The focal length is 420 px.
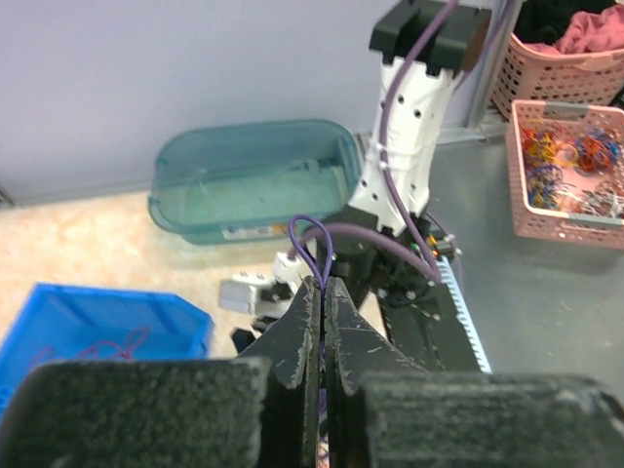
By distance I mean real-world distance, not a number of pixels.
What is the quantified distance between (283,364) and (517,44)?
2.949ft

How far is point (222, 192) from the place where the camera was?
83.6 centimetres

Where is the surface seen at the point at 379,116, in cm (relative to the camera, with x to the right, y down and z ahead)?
(6.9, -11.9, 42.4)

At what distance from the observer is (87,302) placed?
0.603 meters

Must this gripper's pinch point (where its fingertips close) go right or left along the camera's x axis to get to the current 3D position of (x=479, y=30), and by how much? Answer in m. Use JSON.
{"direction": "right", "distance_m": 0.155}

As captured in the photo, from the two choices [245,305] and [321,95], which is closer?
[245,305]

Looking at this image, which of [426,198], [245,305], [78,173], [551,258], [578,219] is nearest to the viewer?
[245,305]

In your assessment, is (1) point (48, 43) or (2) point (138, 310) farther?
(1) point (48, 43)

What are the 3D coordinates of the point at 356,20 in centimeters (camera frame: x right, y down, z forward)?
(7.5, -35.9, 70.4)

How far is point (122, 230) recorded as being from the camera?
793 mm

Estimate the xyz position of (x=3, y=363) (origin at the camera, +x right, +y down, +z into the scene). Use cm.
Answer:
(-38.7, 16.2, 53.3)

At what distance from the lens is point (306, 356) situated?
82mm

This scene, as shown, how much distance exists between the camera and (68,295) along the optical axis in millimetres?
594

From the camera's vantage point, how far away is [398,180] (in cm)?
44.0

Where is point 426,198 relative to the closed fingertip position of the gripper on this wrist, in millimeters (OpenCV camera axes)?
(155, -69, 430)

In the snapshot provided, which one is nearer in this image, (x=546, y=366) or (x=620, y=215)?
(x=546, y=366)

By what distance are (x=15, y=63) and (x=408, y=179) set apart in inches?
26.24

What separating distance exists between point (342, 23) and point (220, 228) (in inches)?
15.71

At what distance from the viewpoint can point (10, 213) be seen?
0.835m

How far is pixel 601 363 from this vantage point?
59.1cm

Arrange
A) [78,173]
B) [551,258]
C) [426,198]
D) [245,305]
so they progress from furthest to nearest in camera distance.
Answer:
[78,173] > [551,258] > [426,198] > [245,305]

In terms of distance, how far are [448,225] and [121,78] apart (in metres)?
0.630

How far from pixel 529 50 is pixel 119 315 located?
84.3 cm

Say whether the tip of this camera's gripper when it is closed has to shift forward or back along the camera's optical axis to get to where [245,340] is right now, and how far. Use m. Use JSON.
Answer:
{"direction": "forward", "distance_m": 0.239}

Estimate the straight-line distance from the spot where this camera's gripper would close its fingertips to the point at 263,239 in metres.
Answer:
0.602

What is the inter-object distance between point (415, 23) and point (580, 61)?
1.817 ft

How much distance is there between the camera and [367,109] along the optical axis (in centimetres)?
85.0
